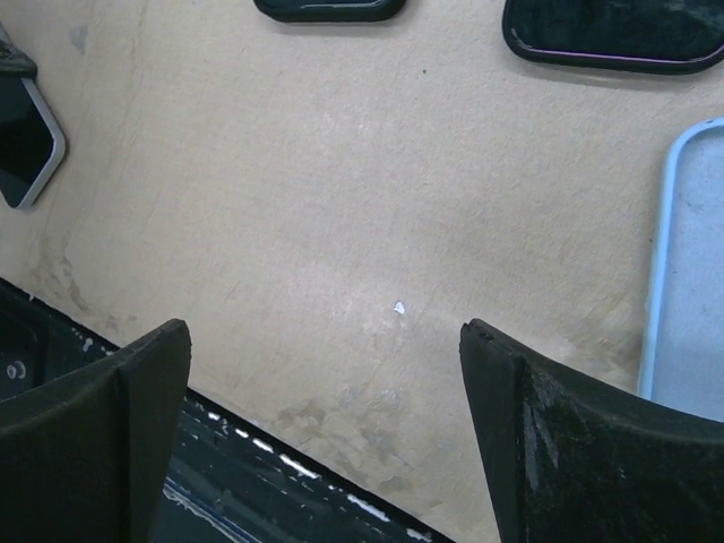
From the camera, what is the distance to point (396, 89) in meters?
0.215

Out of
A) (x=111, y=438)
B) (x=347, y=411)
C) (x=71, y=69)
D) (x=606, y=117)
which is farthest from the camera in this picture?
(x=71, y=69)

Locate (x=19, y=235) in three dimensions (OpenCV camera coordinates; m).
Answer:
(-0.245, -0.026, 0.334)

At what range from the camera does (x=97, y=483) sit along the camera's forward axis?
86 mm

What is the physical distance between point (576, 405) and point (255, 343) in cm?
20.3

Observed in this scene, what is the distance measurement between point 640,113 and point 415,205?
8.9cm

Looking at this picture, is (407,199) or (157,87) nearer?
(407,199)

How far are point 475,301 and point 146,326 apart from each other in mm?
200

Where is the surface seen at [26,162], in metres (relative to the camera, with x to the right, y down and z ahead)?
(-0.219, -0.071, 0.305)

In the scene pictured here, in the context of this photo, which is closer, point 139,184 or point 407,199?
point 407,199

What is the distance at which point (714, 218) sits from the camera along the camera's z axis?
0.176 m

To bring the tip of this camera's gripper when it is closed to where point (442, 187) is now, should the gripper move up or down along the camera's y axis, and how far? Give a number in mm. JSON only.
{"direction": "up", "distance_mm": 54}

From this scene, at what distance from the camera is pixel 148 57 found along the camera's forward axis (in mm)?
267

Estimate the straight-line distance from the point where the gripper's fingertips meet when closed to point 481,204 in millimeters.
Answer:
96

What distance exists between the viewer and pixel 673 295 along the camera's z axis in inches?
7.23

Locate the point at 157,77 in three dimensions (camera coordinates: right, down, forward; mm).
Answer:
(-114, -108, 266)

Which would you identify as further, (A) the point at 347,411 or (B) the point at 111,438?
(A) the point at 347,411

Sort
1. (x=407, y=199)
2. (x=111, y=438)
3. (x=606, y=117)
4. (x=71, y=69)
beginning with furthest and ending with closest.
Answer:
1. (x=71, y=69)
2. (x=407, y=199)
3. (x=606, y=117)
4. (x=111, y=438)

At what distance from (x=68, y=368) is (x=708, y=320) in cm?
36.1

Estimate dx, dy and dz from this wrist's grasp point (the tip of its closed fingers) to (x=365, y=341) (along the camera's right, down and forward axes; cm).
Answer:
(1.3, 1.6, 8.8)

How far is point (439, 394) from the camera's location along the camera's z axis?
0.742ft

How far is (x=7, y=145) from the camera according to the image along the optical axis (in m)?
0.311

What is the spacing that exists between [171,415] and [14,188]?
10.93 inches

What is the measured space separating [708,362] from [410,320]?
0.368 ft

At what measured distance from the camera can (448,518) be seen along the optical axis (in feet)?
0.762

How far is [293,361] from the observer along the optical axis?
0.837 ft

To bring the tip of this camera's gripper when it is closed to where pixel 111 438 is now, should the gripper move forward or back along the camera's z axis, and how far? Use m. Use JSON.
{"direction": "back", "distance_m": 0.057}
